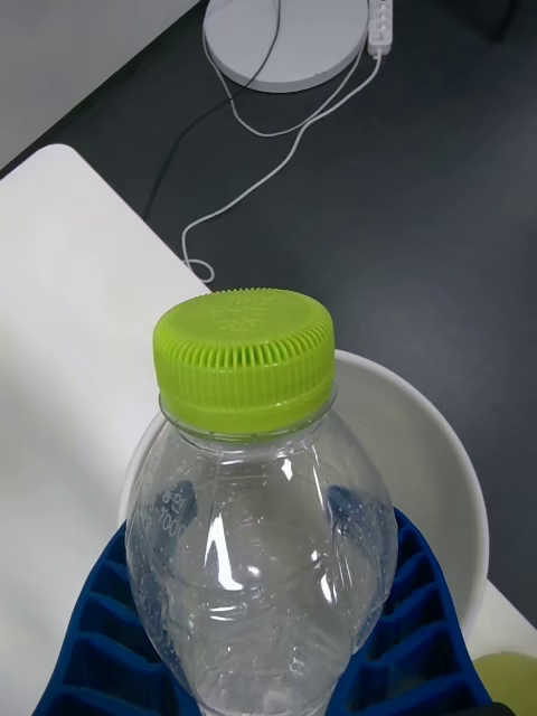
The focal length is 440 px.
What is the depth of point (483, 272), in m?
1.252
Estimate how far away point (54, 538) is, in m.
0.483
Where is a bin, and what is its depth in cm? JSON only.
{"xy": [449, 470], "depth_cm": 26.1}
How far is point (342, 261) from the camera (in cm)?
130.6
